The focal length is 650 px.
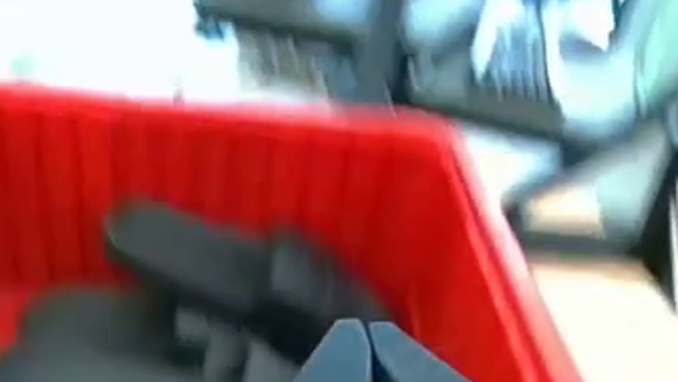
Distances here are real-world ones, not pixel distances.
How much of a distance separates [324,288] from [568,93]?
31.32 inches

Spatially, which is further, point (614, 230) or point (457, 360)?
point (614, 230)

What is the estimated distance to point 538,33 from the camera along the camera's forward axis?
1418mm

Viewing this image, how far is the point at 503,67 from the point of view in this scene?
1139mm

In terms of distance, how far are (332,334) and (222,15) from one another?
3.595ft

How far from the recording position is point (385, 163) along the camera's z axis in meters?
0.54

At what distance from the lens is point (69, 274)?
56.1cm

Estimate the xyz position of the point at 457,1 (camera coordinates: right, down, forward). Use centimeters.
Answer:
(24.3, -39.1, 138.4)

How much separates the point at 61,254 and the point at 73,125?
0.12m

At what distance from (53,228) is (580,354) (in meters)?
0.50

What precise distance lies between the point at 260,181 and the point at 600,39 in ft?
3.85

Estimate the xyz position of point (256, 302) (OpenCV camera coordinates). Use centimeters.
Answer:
(-6.3, 8.5, 48.6)

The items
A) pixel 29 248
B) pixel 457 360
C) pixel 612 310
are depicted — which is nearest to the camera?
pixel 457 360

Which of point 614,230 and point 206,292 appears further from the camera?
point 614,230

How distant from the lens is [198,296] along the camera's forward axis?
0.49 metres

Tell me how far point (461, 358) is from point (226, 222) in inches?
9.41

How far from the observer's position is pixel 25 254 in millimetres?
550

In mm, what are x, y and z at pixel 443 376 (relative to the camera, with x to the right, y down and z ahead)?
(13, 23, 81)

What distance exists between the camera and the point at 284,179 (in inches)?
21.19

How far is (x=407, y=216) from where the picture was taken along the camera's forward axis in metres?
0.55

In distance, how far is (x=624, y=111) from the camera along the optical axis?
3.616ft

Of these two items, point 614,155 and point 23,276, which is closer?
point 23,276

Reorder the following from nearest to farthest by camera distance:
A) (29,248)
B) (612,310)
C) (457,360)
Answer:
(457,360) < (29,248) < (612,310)
